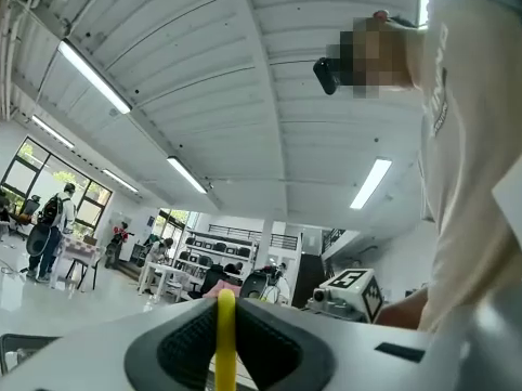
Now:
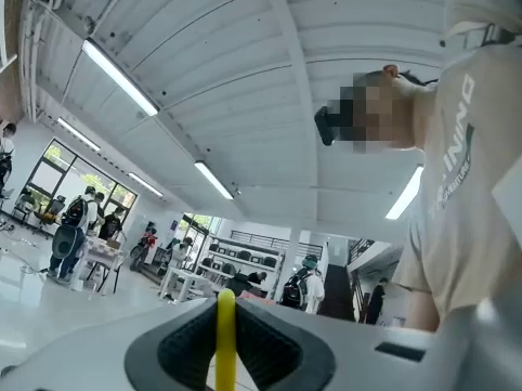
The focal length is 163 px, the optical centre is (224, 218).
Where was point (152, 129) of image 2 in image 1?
[125, 126]
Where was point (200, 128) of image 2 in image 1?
[172, 125]
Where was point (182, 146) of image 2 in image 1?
[155, 143]
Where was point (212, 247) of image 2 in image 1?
[189, 241]
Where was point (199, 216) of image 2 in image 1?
[176, 211]
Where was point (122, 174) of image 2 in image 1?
[97, 171]
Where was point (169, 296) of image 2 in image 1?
[148, 290]
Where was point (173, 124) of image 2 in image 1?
[146, 121]
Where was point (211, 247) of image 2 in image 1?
[188, 241]
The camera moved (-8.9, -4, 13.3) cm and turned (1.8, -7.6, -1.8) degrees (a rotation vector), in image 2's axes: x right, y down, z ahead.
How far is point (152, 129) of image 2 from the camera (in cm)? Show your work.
Match in image 1: (125, 126)
Lens distortion: too large to triangulate
Depth by eye ≈ 254.6 cm
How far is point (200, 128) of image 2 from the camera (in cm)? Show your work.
Match in image 1: (172, 125)
Lens distortion: too large to triangulate
Depth by eye ≈ 227.7 cm
